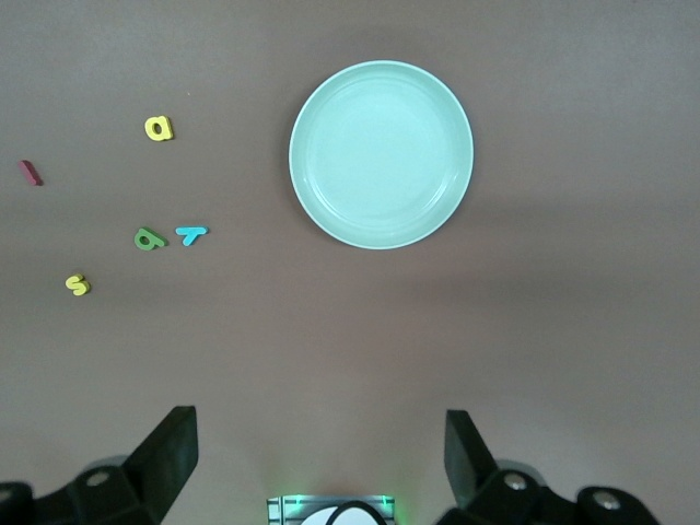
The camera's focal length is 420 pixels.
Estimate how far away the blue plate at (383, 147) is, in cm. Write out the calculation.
True span: about 19.8 cm
Edges: (381, 61), (381, 248)
Apparent span = 248 - 61 = 187 px
Distance from the camera = focal length * true span / apparent span = 420 * 19.8 / 187 = 44.5 cm
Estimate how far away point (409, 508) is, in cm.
66.7
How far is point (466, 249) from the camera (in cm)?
51.9
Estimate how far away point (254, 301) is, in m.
0.53
